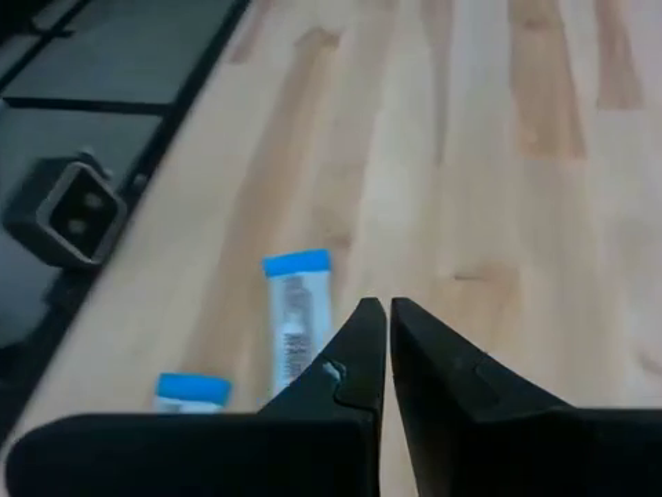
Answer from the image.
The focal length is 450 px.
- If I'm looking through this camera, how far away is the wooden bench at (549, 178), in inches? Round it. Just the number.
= 10
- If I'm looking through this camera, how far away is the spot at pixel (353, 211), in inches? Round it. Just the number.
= 10
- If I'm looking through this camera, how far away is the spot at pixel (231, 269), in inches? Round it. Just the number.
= 10
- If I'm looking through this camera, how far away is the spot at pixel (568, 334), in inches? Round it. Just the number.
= 8
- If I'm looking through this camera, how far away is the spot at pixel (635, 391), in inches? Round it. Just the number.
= 7
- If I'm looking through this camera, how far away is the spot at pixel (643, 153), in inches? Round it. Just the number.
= 10
